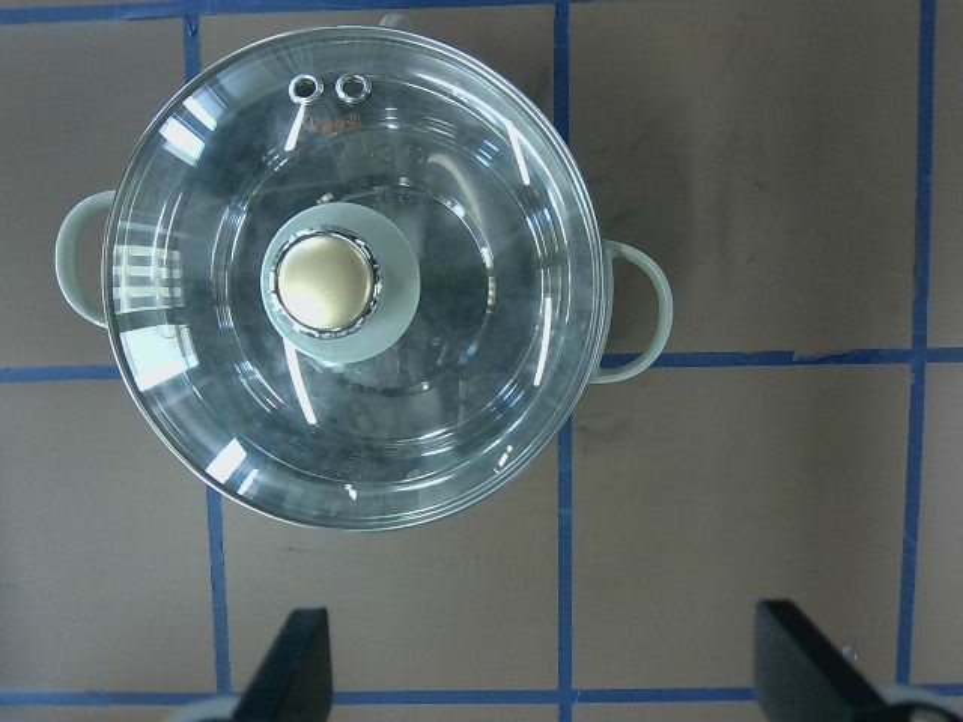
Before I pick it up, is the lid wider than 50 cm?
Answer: nope
